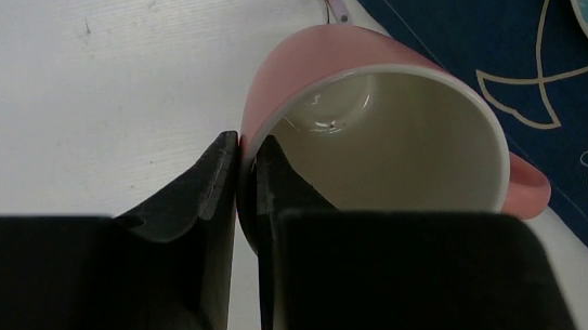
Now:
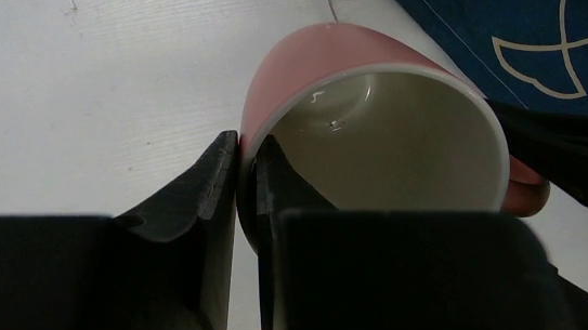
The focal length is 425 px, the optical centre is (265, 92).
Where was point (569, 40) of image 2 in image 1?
[544, 75]
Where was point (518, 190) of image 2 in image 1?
moved
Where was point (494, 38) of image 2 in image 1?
[478, 71]
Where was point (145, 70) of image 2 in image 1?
[152, 92]
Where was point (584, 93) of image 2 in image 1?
[558, 124]
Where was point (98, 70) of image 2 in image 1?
[106, 91]
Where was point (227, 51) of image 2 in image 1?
[231, 76]
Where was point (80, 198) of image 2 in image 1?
hidden
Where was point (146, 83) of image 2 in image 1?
[153, 104]
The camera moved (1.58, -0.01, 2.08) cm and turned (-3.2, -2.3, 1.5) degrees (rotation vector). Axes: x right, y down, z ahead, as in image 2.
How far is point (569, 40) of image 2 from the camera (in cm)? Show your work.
In image 1: (544, 75)
Lens distortion: small
Without the rotation = (544, 75) rotated by (3.2, 2.3, -1.5) degrees = (570, 43)
Shift in y = 43 - 40 = 3 px, too small to triangulate
Depth ~ 34.5 cm
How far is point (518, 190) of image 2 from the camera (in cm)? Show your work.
In image 1: it moved, so can't triangulate
Depth ~ 15.3 cm
